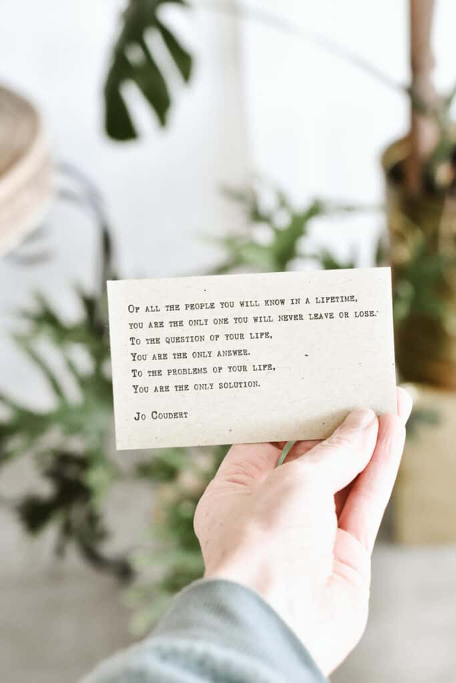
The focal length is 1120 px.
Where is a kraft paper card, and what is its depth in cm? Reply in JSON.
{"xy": [249, 356], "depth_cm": 50.1}
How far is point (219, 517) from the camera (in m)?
0.51
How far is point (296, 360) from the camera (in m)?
0.50
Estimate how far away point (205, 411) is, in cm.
50.8
